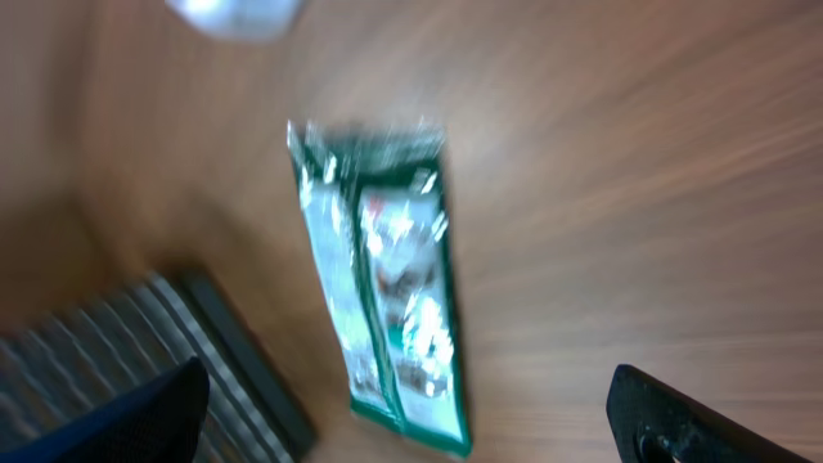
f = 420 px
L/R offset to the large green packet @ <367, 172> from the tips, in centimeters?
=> left 3.0
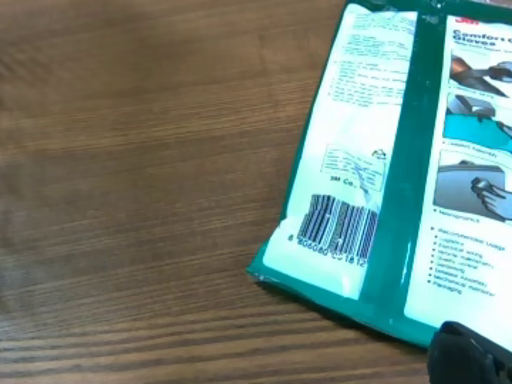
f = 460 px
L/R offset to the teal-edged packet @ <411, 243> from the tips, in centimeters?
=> right 10.7
